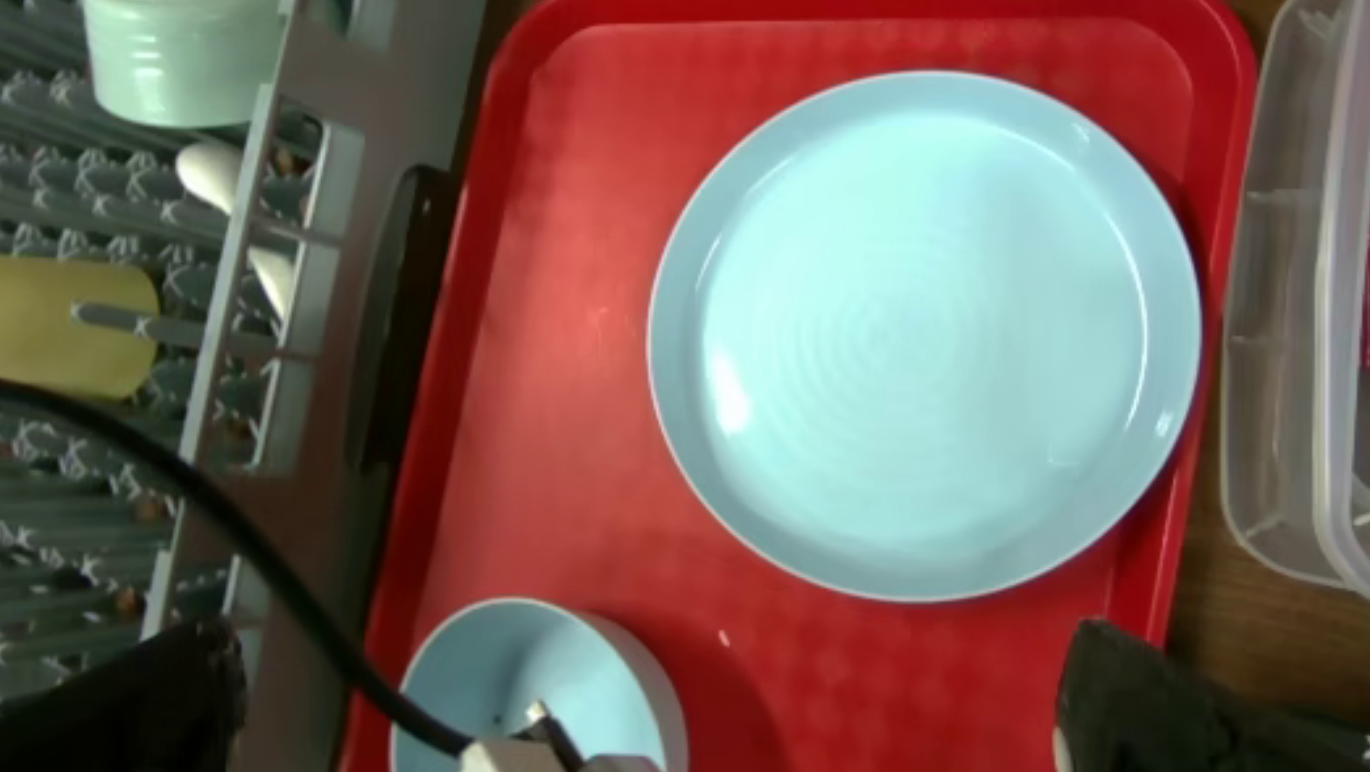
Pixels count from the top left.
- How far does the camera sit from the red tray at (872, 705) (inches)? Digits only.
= 12
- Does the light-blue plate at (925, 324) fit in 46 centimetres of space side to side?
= yes
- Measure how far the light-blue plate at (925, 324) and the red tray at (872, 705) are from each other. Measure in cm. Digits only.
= 14
